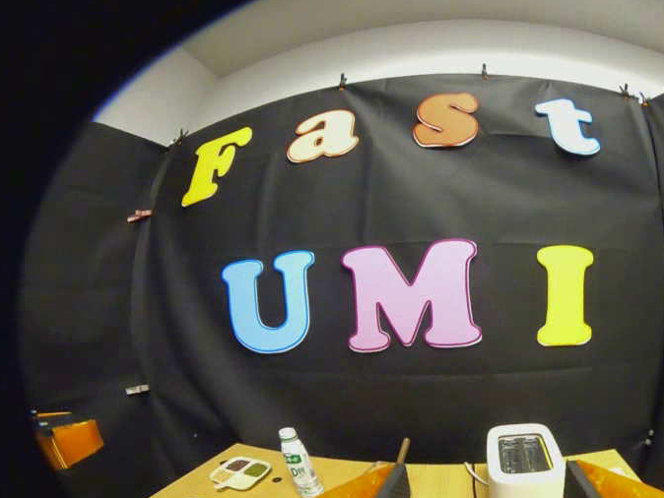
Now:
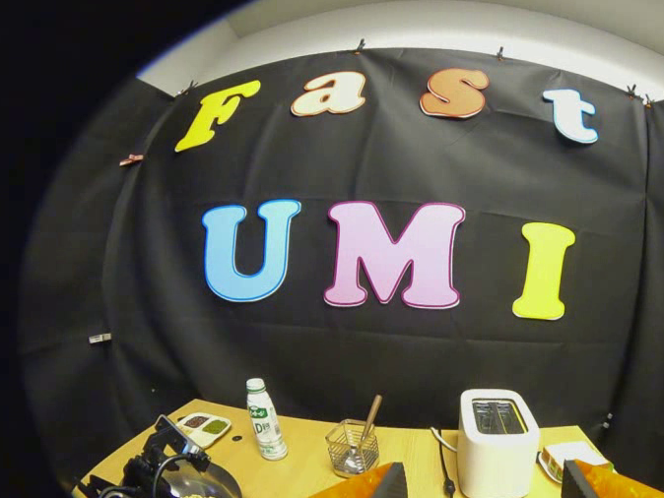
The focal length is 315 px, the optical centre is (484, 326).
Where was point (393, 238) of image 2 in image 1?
[408, 280]
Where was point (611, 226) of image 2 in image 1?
[629, 239]
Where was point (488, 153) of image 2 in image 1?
[490, 179]
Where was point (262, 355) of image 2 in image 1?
[296, 403]
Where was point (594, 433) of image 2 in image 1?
[634, 453]
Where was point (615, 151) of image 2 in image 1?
[620, 157]
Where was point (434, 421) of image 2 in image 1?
[468, 456]
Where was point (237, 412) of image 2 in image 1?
[276, 456]
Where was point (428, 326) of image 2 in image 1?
[453, 364]
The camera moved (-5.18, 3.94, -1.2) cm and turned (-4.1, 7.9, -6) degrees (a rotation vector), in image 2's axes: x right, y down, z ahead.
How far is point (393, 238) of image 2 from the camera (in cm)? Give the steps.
Match in image 1: (408, 280)
Lens distortion: too large to triangulate
Estimated depth ~ 78.9 cm
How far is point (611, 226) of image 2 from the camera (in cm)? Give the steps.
Match in image 1: (629, 239)
Lens distortion: too large to triangulate
Estimated depth ~ 92.1 cm
